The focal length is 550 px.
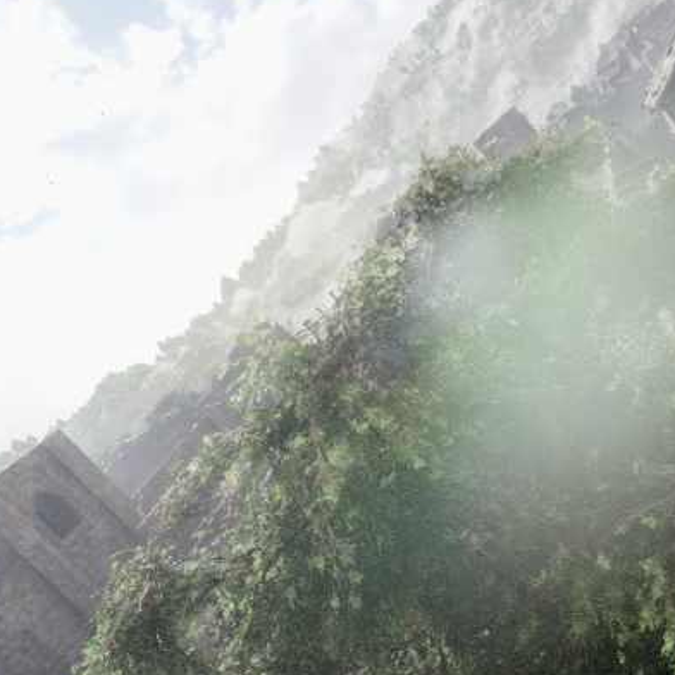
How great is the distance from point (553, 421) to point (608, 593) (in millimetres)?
1415

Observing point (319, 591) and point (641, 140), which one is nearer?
point (319, 591)

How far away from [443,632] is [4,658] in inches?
1195

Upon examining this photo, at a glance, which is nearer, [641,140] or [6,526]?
[6,526]

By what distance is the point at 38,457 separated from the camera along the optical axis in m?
34.3

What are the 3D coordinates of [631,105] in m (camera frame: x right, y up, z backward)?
(37.99, 29.91, -63.94)

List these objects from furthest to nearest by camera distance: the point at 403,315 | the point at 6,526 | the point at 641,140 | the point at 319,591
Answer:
the point at 641,140, the point at 6,526, the point at 319,591, the point at 403,315

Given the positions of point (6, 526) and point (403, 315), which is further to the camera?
point (6, 526)

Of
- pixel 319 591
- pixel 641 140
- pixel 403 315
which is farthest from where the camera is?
pixel 641 140

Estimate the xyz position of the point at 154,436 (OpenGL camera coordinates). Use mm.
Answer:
(-20147, -10342, -67021)

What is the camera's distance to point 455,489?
450cm

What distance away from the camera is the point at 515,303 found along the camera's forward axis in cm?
489

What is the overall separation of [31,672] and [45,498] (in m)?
10.4

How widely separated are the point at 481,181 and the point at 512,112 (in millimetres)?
58043

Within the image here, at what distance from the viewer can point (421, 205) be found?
5.67m

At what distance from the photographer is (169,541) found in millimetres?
36453

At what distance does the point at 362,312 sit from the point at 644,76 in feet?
275

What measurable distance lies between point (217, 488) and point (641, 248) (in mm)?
35779

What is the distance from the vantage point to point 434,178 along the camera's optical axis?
553 centimetres

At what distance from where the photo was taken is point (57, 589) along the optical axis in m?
31.2

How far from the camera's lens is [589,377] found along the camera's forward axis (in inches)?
162

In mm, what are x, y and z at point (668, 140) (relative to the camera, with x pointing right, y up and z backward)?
(27032, 16043, -40421)

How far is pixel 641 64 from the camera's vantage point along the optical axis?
67.0 meters
